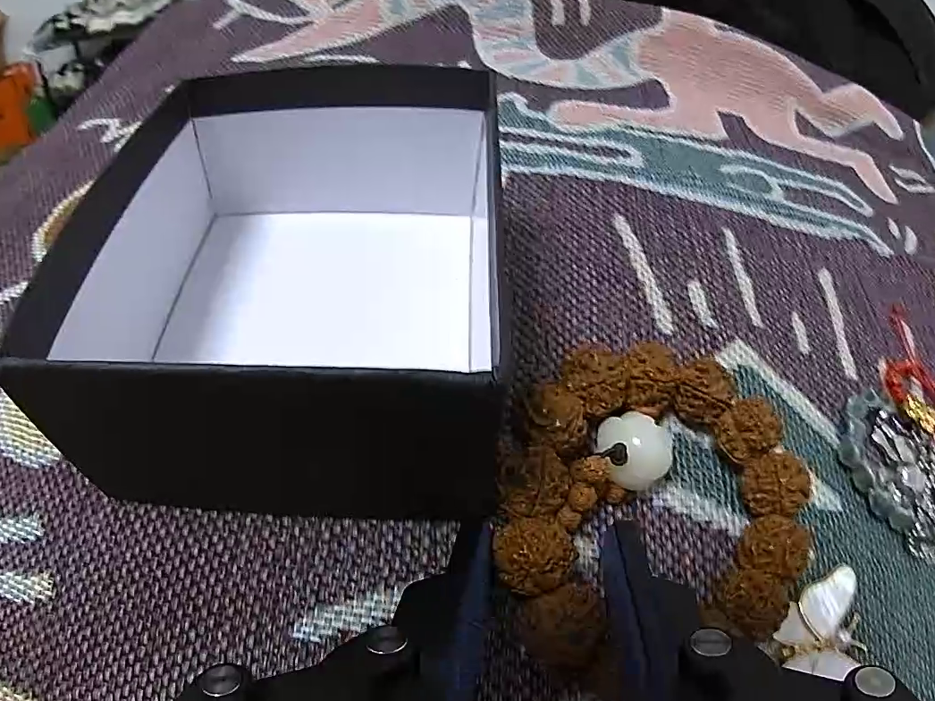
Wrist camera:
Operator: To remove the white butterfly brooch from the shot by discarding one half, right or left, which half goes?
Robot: right
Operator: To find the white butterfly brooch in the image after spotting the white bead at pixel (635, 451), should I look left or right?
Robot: right
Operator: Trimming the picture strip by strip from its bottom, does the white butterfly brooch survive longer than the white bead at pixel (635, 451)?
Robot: no
